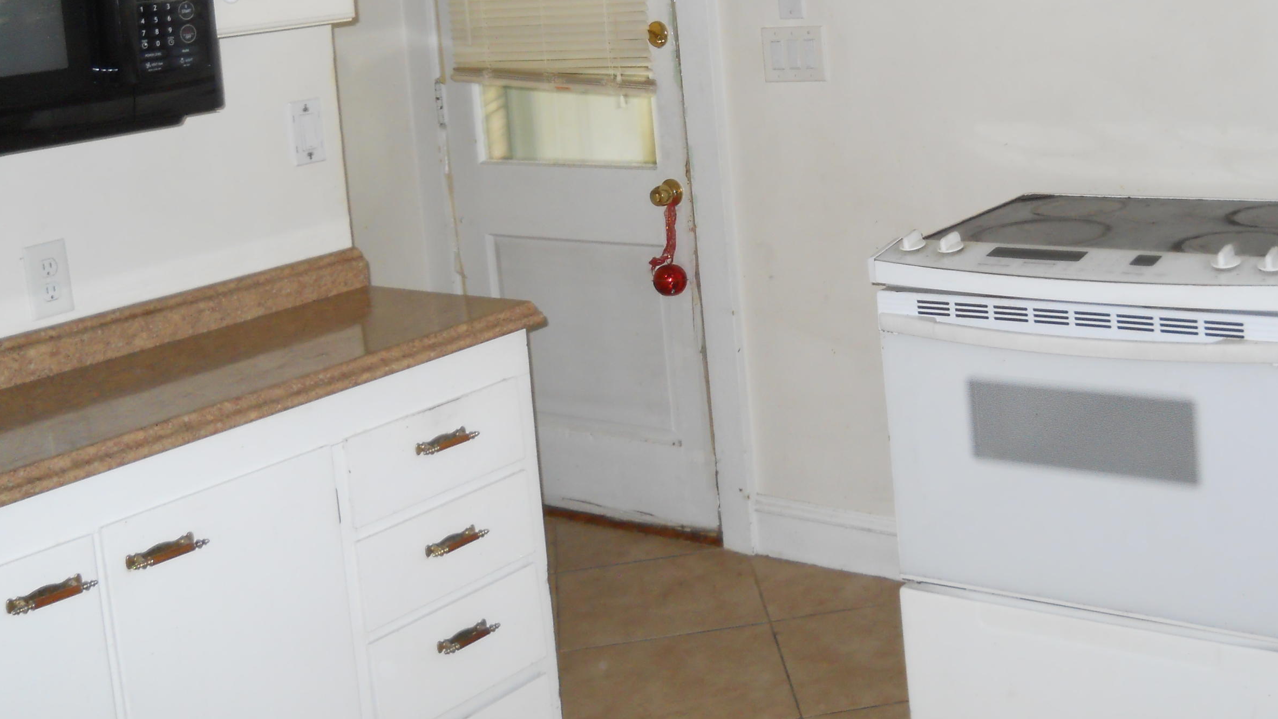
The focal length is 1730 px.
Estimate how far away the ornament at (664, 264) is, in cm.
421.9
